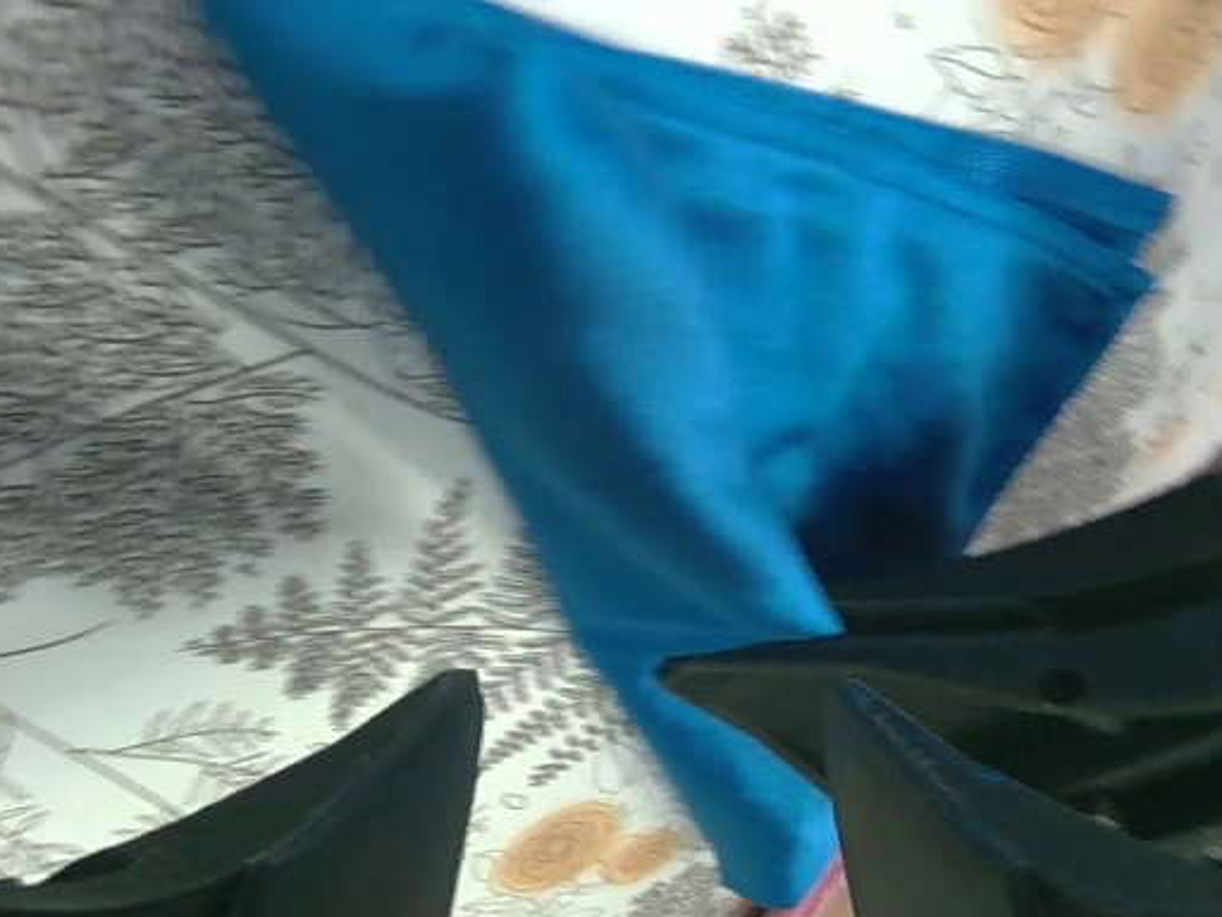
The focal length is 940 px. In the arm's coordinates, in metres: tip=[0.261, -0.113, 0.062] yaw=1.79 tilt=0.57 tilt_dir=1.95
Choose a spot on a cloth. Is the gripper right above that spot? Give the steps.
Cloth: at (757, 333)
Going straight down, the gripper lands at: (525, 536)
Error right in the image ≈ 0.049 m
Error up in the image ≈ 0.028 m
Image right, in the arm's axes = (cos(yaw), sin(yaw)) = (cos(1.79), sin(1.79)) = (-0.217, 0.976)
Image up, in the arm's axes = (-sin(yaw), cos(yaw)) = (-0.976, -0.217)
Move = error right × image right + error up × image up = 0.049 × (-0.217, 0.976) + 0.028 × (-0.976, -0.217) = (-0.038, 0.042) m
Goal = tip + move = (0.261, -0.113) + (-0.038, 0.042) = (0.223, -0.071) m
Length of the move = √((-0.038)² + 0.042²) = 0.057 m
Lined up (within 0.02 m)? 0.057 ≥ 0.02, so no
